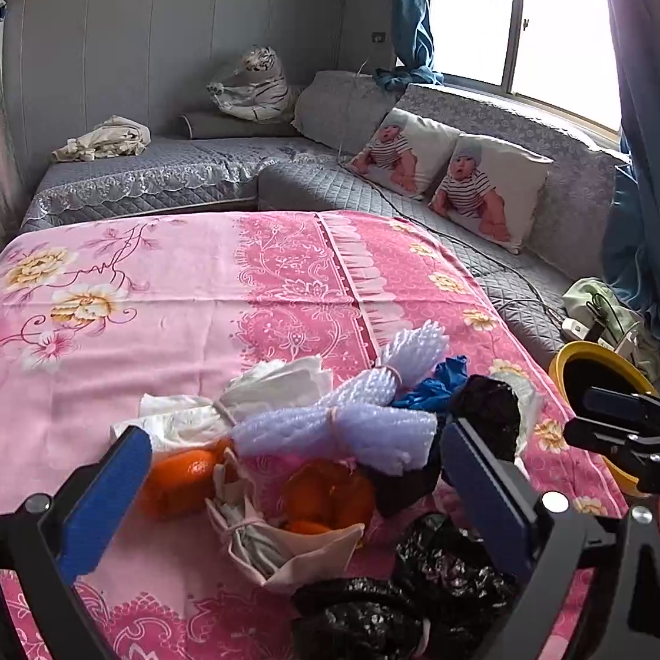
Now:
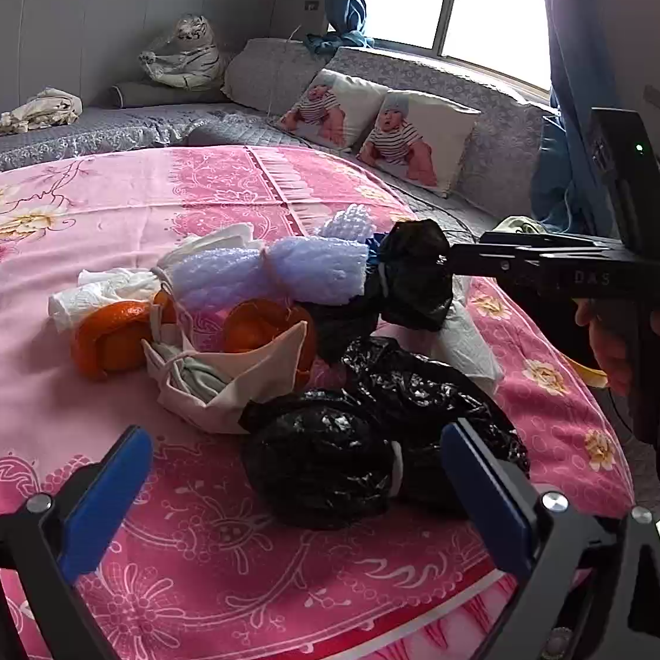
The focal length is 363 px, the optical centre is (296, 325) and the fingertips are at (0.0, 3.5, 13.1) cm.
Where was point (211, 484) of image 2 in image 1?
[261, 631]
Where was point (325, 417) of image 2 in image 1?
[366, 620]
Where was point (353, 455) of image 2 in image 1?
[385, 644]
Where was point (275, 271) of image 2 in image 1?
[342, 439]
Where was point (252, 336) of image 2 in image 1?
[314, 498]
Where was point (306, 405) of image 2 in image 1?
[353, 599]
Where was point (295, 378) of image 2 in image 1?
[349, 562]
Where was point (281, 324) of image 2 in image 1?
[343, 483]
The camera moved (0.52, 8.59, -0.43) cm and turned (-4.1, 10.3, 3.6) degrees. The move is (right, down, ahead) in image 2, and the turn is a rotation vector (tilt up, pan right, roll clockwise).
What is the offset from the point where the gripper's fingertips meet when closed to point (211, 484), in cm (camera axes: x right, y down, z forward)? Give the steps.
Match in image 1: (261, 631)
Lens distortion: too large to triangulate
Depth by eye ~ 16.0 cm
Right of the camera ~ -4.1 cm
Down from the camera ~ 7.7 cm
Offset = (right, down, depth) - fingertips = (-4.1, 7.7, 16.0) - (0.0, 3.5, 13.1) = (-4.1, 4.2, 2.9) cm
Between the fingers? no
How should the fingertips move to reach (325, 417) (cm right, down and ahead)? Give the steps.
Match in image 1: (366, 620)
Lens distortion: too large to triangulate
Depth by eye ~ 14.2 cm
Right of the camera = (x - centre x) * depth / focal length = (325 - 296) * 14.2 / 363 = 1.1 cm
Down from the camera = (y - centre y) * depth / focal length = (417 - 325) * 14.2 / 363 = 3.6 cm
Offset = (right, down, depth) - fingertips = (1.1, 3.6, 14.2) - (0.0, 3.5, 13.1) = (1.1, 0.1, 1.1) cm
Between the fingers? maybe
